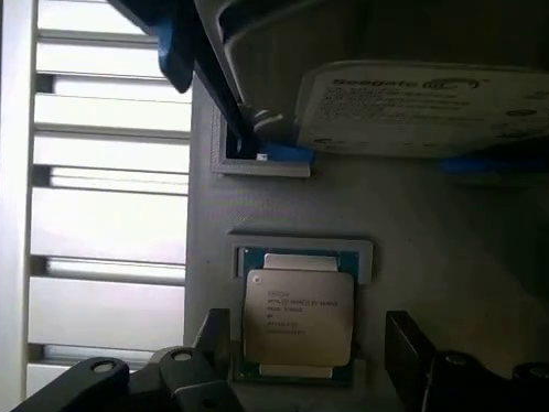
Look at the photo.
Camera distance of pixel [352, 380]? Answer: About 6.8 in
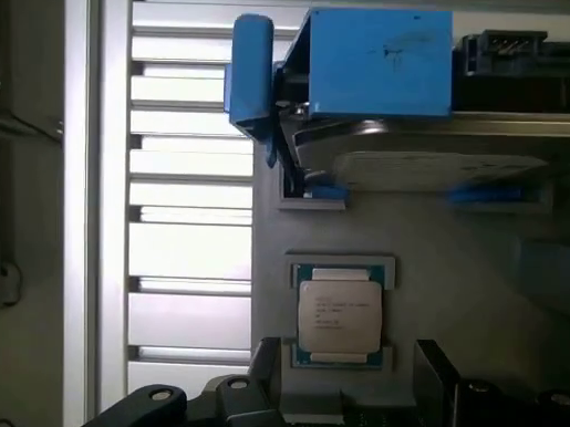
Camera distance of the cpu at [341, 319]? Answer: About 8.6 in
